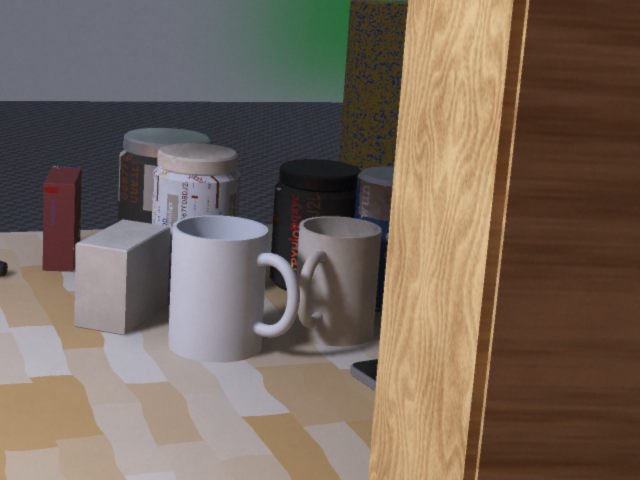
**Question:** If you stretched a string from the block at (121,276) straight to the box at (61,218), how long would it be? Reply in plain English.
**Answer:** The direct distance between the block at (121,276) and the box at (61,218) works out to 18.1 centimeters.

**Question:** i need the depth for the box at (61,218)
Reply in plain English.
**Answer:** Along the camera's viewing axis, the box at (61,218) is 122.6 centimeters out.

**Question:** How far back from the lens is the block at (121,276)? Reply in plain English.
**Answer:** The block at (121,276) appears at a camera distance of 107.1 centimeters.

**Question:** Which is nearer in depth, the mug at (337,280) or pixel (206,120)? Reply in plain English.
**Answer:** Out of the mug at (337,280) and pixel (206,120), closest to the camera is the mug at (337,280).

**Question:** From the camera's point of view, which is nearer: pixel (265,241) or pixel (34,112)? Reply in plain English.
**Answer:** Depth-wise, of pixel (265,241) and pixel (34,112), the nearer is pixel (265,241).

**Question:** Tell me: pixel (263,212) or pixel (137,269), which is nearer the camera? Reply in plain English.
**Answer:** In this photo, of pixel (263,212) and pixel (137,269), the one closer to the camera is pixel (137,269).

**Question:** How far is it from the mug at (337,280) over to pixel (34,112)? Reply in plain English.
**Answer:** Between the mug at (337,280) and pixel (34,112), the distance is 437.2 centimeters.

